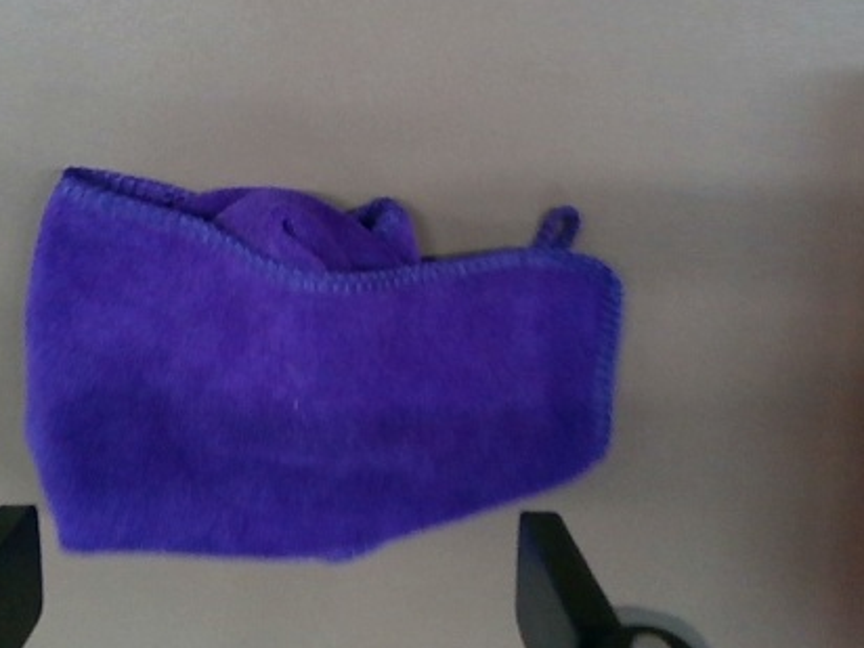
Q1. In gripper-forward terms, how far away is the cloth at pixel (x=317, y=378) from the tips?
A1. 8.7 cm forward.

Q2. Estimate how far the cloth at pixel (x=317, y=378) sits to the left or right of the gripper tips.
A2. 0.5 cm right, approximately.

